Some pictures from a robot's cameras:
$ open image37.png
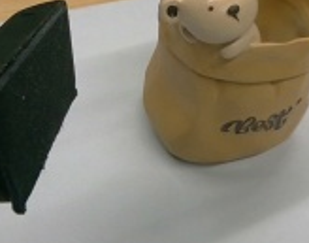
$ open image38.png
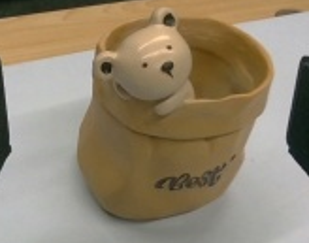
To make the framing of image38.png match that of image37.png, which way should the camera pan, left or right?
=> left
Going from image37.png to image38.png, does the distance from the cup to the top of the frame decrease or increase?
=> increase
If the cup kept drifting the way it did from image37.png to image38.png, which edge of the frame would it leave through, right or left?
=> left
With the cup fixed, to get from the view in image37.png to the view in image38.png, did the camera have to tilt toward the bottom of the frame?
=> no
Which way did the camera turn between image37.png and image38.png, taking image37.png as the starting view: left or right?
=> right
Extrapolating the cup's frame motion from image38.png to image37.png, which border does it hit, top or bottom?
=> top
